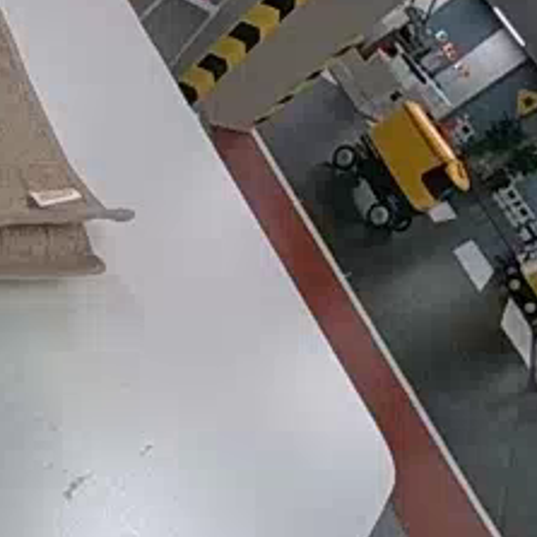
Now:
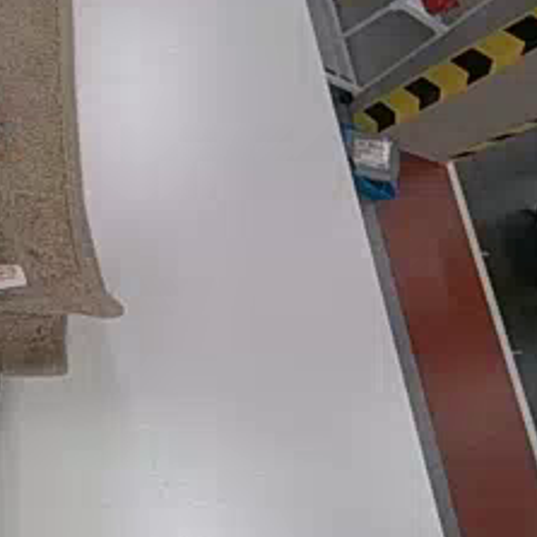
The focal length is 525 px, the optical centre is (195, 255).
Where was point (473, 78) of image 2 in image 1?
[249, 47]
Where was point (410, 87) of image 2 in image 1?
[202, 64]
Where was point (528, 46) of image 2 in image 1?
[282, 14]
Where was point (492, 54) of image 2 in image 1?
[258, 24]
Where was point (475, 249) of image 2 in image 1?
[294, 200]
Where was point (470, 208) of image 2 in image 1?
[280, 165]
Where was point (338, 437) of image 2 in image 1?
[189, 188]
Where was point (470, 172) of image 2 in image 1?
[272, 136]
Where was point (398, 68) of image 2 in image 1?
[188, 49]
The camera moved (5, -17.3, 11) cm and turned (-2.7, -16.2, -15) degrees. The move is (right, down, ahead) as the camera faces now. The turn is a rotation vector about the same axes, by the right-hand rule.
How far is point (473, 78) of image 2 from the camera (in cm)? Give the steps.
In image 1: (249, 47)
Lens distortion: small
Without the rotation = (249, 47) rotated by (2.7, 16.2, 15) degrees = (473, 42)
Shift in y = 42 - 78 = -36 px
Pixels from centre = 42 - 255 = -213 px
Depth = (focal length * move down - pixels from centre * move ahead) / shift = (525 * (-17.3) - (-213) * 11) / (-36) = (-9082.5 - (-2343)) / (-36) = -6739.5 / (-36) = 187.2 cm
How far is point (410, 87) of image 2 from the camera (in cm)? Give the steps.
In image 1: (202, 64)
Lens distortion: small
Without the rotation = (202, 64) rotated by (2.7, 16.2, 15) degrees = (413, 53)
Shift in y = 53 - 87 = -34 px
Pixels from centre = 53 - 255 = -202 px
Depth = (focal length * move down - pixels from centre * move ahead) / shift = (525 * (-17.3) - (-202) * 11) / (-34) = (-9082.5 - (-2222)) / (-34) = -6860.5 / (-34) = 201.8 cm
